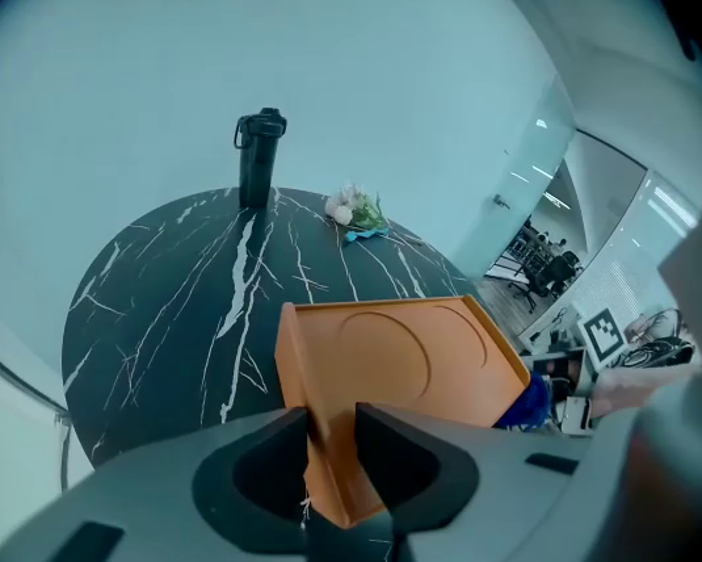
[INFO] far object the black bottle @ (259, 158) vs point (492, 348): the black bottle @ (259, 158)
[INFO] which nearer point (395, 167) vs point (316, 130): point (316, 130)
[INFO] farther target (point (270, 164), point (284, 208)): point (284, 208)
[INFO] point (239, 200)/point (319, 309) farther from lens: point (239, 200)
